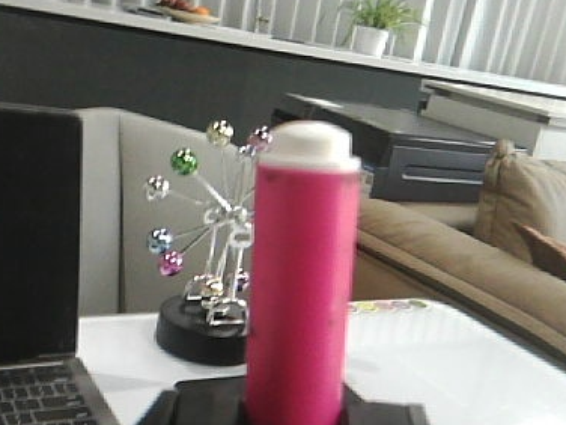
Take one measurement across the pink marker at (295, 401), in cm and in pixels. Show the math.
True span ≈ 1.4 cm
Endpoints: (246, 399), (340, 404)
Span in pixels = √((340 − 246)² + (404 − 399)²) = 94 px
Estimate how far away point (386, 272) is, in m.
1.59
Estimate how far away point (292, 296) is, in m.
0.10
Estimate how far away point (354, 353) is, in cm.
76.4
